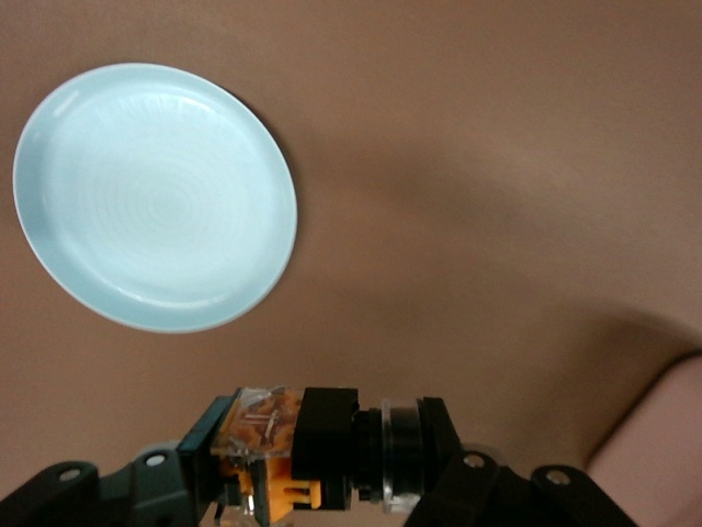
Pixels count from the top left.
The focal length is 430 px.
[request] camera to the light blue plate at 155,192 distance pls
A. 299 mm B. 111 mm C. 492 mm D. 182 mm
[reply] A.
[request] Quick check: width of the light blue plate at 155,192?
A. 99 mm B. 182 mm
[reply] B.
